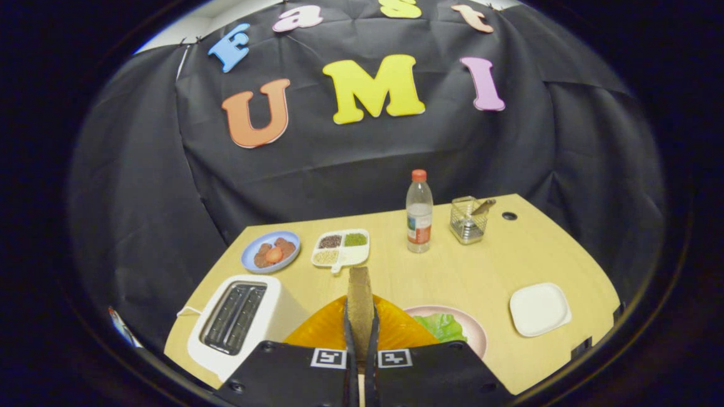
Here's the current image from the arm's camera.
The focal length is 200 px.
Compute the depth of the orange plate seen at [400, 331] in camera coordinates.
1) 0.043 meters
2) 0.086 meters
2) 0.086 meters
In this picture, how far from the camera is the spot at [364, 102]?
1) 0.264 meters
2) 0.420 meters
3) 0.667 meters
3) 0.667 meters
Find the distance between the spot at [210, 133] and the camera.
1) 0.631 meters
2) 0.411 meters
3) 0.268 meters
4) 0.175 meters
1) 0.631 meters
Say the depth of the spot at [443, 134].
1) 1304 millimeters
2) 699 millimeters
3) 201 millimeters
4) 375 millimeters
2) 699 millimeters
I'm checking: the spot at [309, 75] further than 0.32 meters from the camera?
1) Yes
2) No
1) Yes
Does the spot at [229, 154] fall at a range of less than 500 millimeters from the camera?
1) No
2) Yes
1) No
